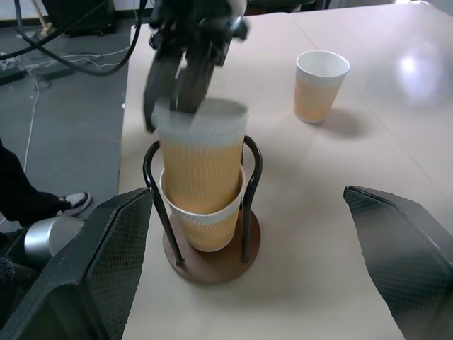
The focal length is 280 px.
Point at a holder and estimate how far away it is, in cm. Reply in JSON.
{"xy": [199, 267], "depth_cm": 27.3}
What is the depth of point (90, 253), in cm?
6.3
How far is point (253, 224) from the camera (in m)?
0.301
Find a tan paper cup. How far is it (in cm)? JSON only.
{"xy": [321, 71], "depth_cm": 40.0}
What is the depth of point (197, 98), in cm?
19.8
